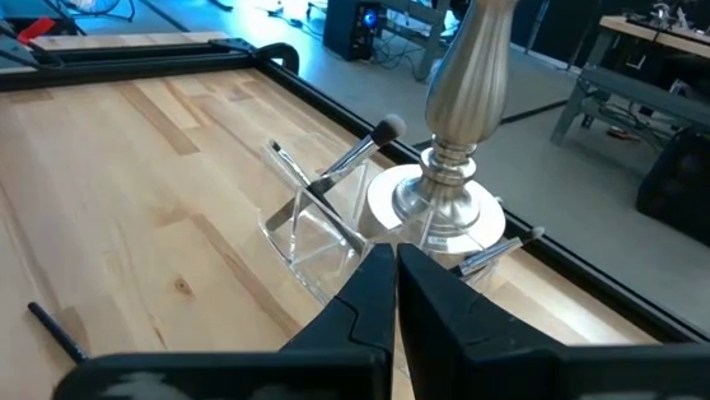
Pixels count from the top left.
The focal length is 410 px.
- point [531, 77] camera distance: 156.1 inches.
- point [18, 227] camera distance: 12.3 inches.
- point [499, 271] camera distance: 14.4 inches.
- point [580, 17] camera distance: 157.3 inches.
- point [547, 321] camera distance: 13.0 inches.
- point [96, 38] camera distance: 24.3 inches.
